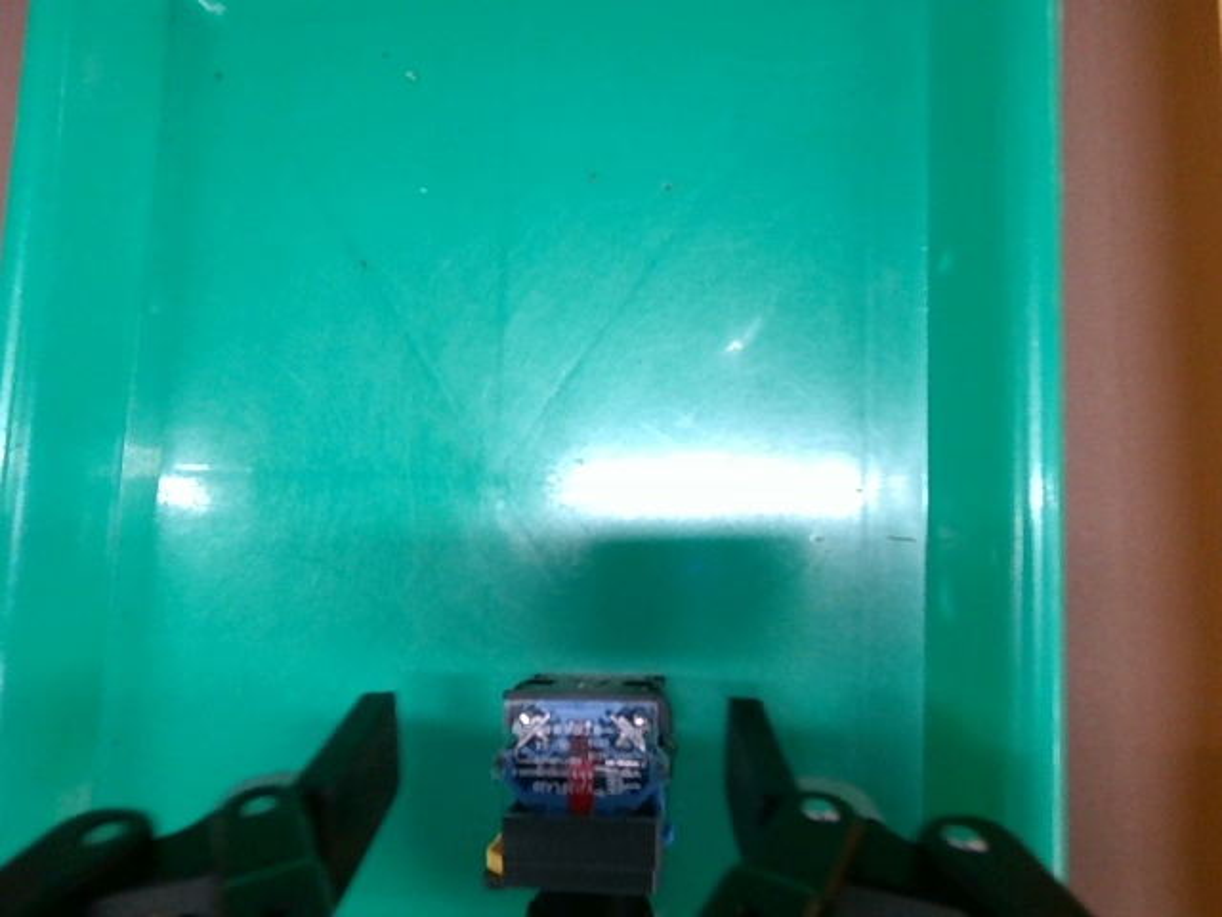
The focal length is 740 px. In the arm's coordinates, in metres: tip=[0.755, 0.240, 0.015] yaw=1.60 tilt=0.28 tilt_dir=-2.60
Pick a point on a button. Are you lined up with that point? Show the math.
Button: at (577, 780)
Going straight down, the gripper lands at: (567, 730)
Offset right in the image ≈ 0.005 m
Offset up in the image ≈ -0.007 m
Image right, in the arm's axes = (cos(yaw), sin(yaw)) = (cos(1.60), sin(1.60)) = (-0.029, 1.000)
Image up, in the arm's axes = (-sin(yaw), cos(yaw)) = (-1.000, -0.029)
Move = offset right · image right + offset up · image up = 0.005 · (-0.029, 1.000) + (-0.007) · (-1.000, -0.029) = (0.007, 0.005) m
New position = tip + move = (0.755, 0.240) + (0.007, 0.005) = (0.762, 0.245) m
Distance to move = √(0.007² + 0.005²) = 0.009 m
Lined up (within 0.02 m)? 0.009 < 0.02, so yes
